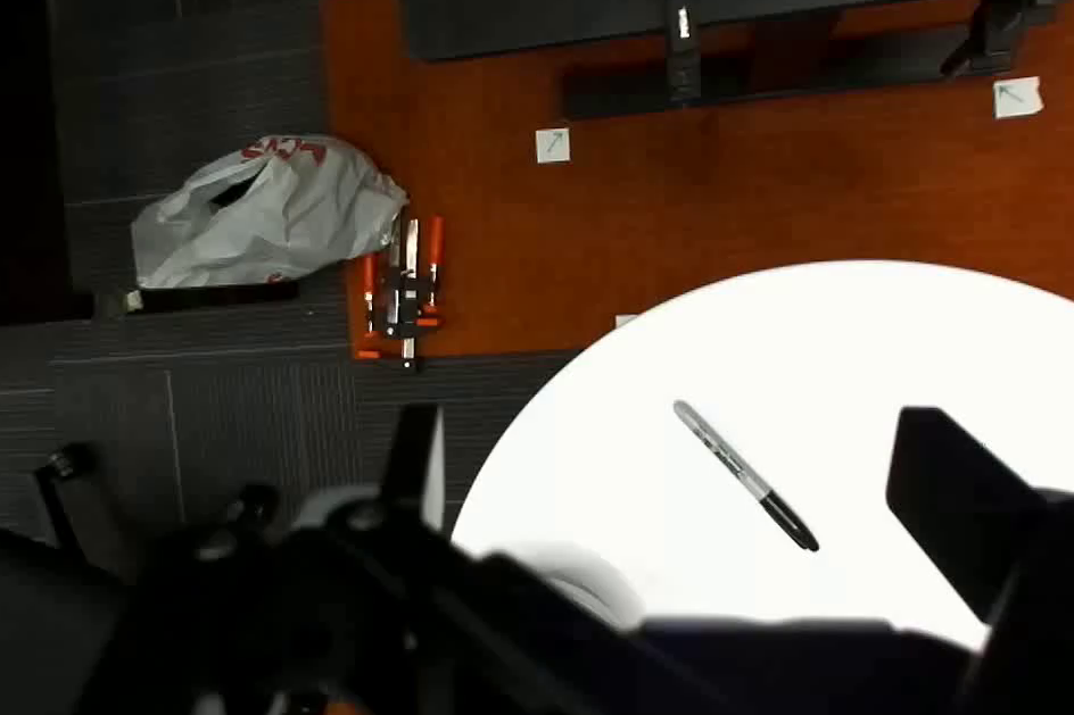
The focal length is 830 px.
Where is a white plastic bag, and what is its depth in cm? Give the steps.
Pixel: (230, 233)
Opposite edges: (132, 228), (404, 191)
Apparent size = sqrt((404 - 132)^2 + (228 - 191)^2) = 275 px
True size: about 44.8 cm
Distance from the camera = focal length * true size / apparent size = 830 * 44.8 / 275 = 135.2 cm
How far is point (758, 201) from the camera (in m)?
1.26
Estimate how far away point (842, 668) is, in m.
0.09
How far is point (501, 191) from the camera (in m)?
1.34
